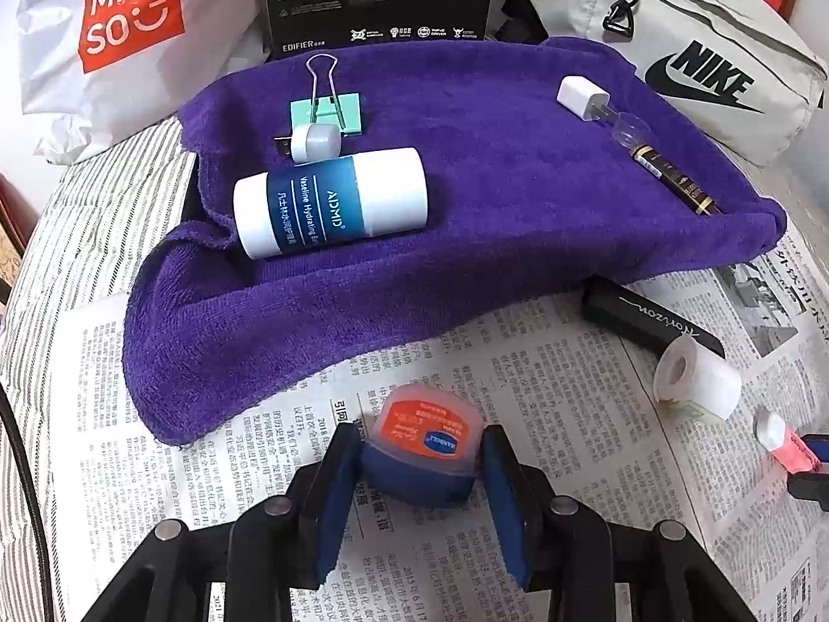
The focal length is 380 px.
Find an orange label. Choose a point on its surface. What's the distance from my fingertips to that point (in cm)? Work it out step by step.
Where the fingertips would meet: pixel (419, 437), depth ≈ 13.1 cm
Orange label: pixel (423, 429), depth ≈ 10.9 cm
Ahead = object depth - fingertip depth = 10.9 - 13.1 = -2.2 cm
Right of the fingertips ≈ 0.1 cm
Down from the fingertips ≈ -0.8 cm
Distance = sqrt(ahead^2 + right^2 + down^2) = sqrt((-2.2)^2 + 0.1^2 + (-0.8)^2) = 2.3 cm
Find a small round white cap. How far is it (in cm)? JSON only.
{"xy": [250, 200], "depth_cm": 12.5}
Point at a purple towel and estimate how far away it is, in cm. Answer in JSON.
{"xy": [539, 203], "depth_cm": 17.7}
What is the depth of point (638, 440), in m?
0.13
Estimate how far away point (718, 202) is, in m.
0.19
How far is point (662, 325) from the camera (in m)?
0.14
